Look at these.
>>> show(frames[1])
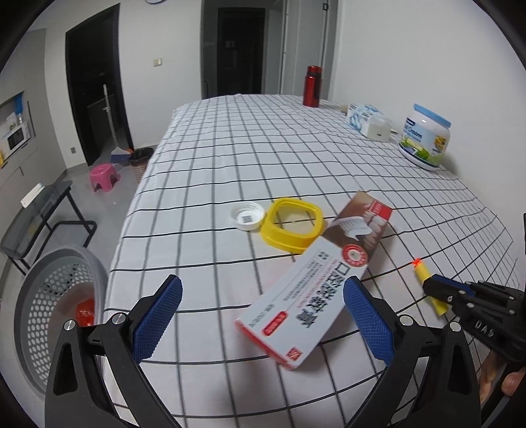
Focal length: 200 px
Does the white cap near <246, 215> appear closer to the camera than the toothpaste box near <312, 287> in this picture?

no

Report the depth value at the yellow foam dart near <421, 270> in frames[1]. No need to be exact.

16 cm

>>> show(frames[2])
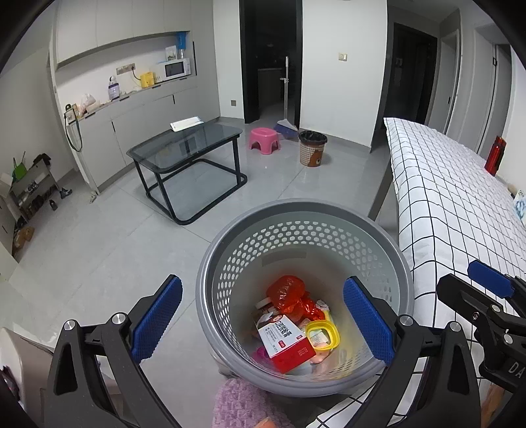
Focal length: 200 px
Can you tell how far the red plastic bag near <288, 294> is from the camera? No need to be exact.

36 cm

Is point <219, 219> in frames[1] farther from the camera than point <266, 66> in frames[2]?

no

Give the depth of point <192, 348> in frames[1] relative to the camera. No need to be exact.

13 cm

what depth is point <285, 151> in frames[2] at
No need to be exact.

196 cm

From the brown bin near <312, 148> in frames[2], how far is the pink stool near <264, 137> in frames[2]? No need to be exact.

49 cm

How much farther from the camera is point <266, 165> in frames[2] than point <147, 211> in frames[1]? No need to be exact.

154 cm

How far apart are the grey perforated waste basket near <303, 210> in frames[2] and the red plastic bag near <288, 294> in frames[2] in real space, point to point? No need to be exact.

16 cm

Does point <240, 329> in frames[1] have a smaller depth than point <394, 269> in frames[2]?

yes

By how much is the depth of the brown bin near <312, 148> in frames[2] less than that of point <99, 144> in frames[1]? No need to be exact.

46 cm

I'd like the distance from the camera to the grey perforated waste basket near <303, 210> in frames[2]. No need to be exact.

31 cm

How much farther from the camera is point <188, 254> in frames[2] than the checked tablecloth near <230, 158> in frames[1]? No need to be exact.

76 cm

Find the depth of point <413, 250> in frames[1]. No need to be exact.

21 cm

